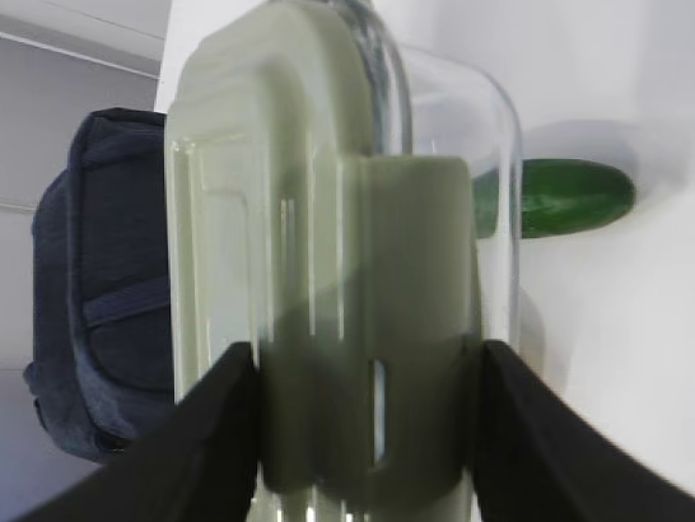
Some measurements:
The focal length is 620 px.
point-to-point distance point (444, 173)–point (533, 450) (m): 0.043
distance from camera to point (444, 173) (m): 0.098
point (418, 245) distance to camera (m): 0.097
camera range to point (69, 367) (m): 0.399
